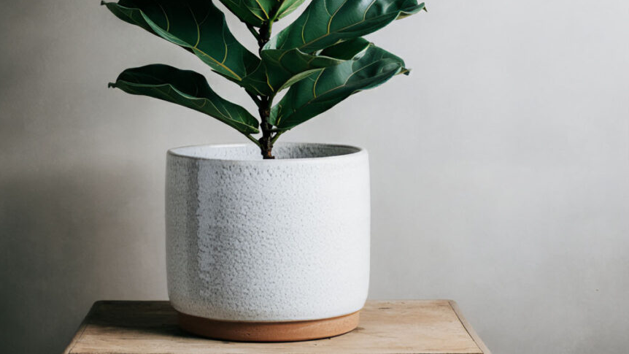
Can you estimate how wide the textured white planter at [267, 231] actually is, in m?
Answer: 0.213 metres
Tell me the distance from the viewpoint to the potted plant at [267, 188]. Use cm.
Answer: 116.3 centimetres
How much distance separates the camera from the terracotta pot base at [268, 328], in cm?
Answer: 117.8 centimetres
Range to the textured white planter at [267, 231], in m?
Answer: 1.162 metres
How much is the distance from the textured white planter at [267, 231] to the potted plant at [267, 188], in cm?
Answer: 4.5 centimetres
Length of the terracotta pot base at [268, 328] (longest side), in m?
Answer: 0.188 metres
